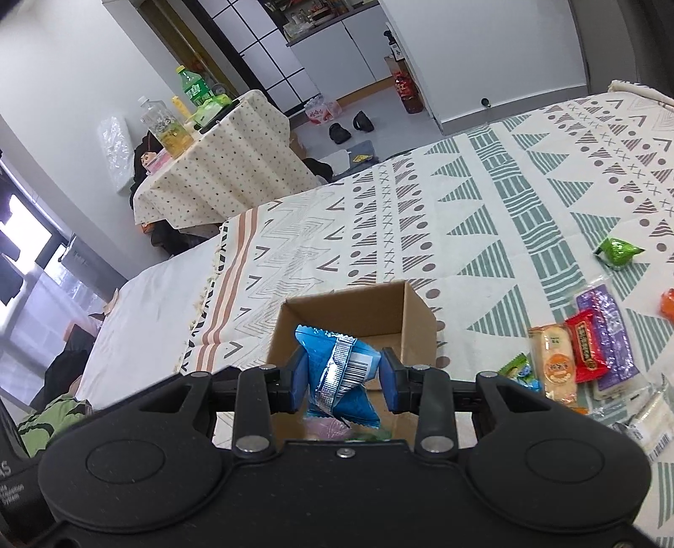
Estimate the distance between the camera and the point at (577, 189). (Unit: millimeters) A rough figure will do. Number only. 361
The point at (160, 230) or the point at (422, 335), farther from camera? point at (160, 230)
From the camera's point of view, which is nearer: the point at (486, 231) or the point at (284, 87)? point at (486, 231)
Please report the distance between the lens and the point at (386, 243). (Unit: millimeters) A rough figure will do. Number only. 509
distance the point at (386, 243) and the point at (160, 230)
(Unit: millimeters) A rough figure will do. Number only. 1264
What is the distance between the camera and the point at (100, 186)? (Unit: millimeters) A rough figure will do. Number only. 1279
